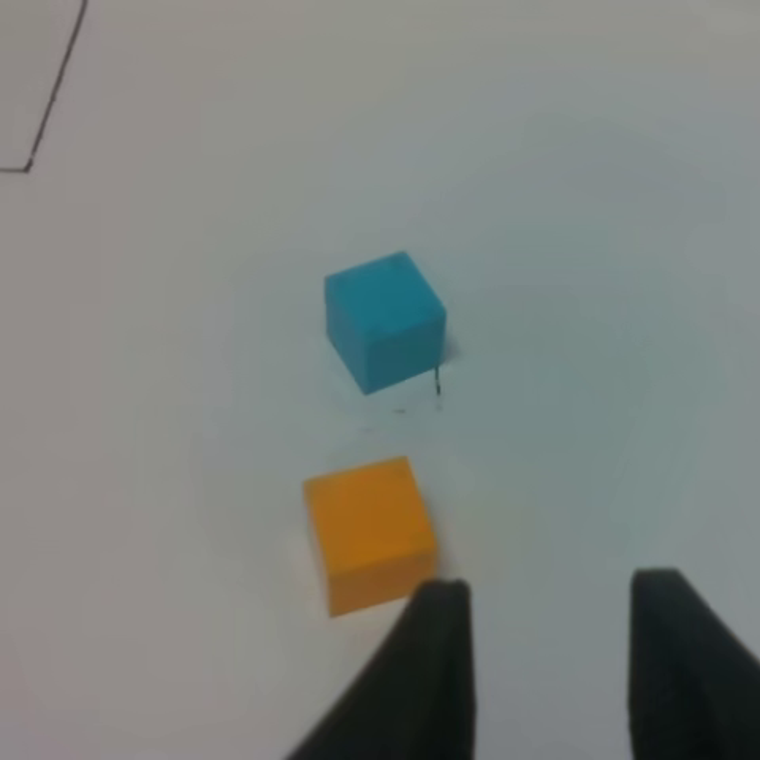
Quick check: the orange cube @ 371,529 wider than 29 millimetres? Yes.
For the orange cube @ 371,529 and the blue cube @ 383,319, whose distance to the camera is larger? blue cube
